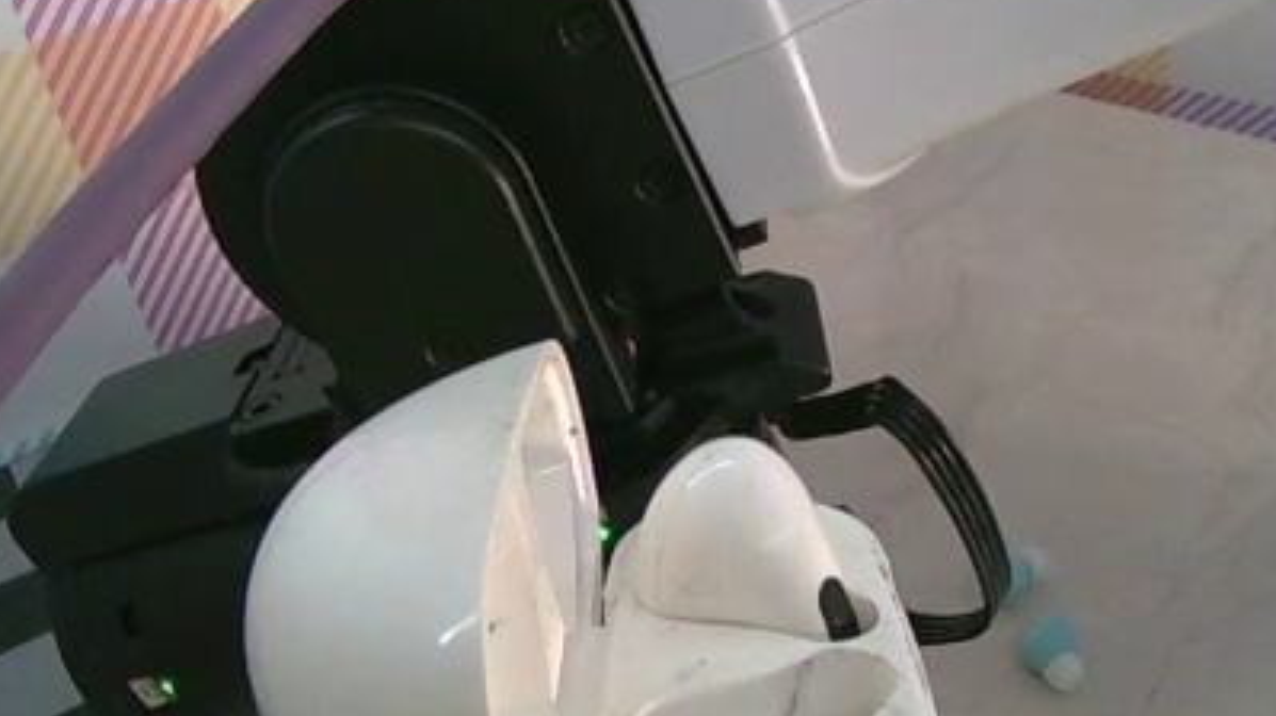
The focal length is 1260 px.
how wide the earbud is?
Approx. 1.3 centimetres
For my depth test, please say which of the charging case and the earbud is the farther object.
The earbud
